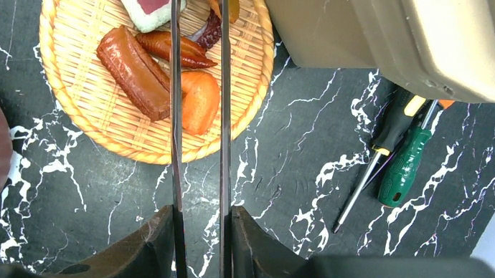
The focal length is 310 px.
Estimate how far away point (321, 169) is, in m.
0.321
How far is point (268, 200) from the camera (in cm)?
31.9
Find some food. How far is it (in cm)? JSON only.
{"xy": [153, 18], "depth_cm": 22.2}
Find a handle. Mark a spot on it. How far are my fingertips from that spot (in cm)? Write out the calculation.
Where the fingertips would meet: at (201, 212), depth ~ 14.9 cm
Handle: at (399, 175), depth ~ 31.4 cm
Ahead = object depth - fingertip depth = 31.4 - 14.9 = 16.5 cm
Right of the fingertips ~ 19.3 cm
Down from the fingertips ~ -1.8 cm
Straight-line distance = sqrt(ahead**2 + right**2 + down**2) = sqrt(16.5**2 + 19.3**2 + (-1.8)**2) = 25.5 cm
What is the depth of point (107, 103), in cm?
25.0
